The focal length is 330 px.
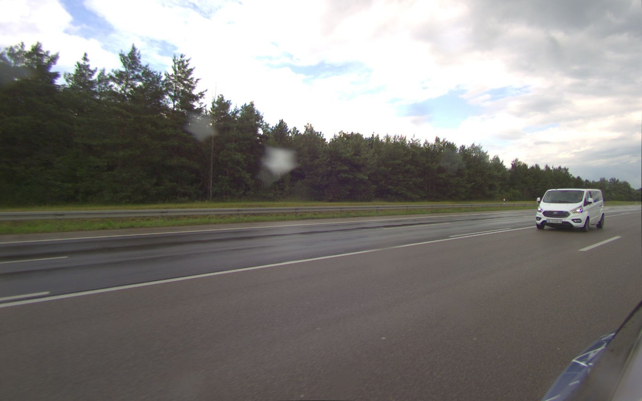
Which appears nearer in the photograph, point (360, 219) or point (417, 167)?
point (360, 219)

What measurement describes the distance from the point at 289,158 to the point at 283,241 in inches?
1470

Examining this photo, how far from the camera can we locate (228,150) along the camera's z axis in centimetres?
2730

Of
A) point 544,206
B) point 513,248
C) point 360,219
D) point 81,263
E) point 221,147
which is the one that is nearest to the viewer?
point 81,263

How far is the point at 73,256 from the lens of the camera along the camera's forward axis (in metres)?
7.83

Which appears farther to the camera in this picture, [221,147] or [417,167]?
[417,167]

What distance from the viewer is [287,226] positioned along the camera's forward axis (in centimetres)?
1588

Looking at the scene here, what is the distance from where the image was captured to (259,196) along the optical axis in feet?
105

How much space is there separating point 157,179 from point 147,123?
6851mm

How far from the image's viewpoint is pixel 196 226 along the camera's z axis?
15345 millimetres

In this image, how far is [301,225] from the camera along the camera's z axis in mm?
16177

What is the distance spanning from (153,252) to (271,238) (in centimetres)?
388

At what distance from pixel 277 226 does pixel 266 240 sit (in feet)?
15.8

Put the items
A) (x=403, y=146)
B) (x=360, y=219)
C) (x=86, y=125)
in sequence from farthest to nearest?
1. (x=403, y=146)
2. (x=86, y=125)
3. (x=360, y=219)

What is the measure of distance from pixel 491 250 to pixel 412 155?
3433cm

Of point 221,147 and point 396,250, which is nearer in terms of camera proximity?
point 396,250

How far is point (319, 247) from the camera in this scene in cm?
954

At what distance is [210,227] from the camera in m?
15.1

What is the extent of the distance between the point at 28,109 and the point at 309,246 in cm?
2497

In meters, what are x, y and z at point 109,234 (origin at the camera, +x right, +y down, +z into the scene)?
(-7.65, 1.32, 12.25)

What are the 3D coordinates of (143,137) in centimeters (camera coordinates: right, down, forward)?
(-1175, -386, 2259)

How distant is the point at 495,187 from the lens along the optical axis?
57987mm

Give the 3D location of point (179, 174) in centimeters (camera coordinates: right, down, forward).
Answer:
(-1101, -167, 2661)
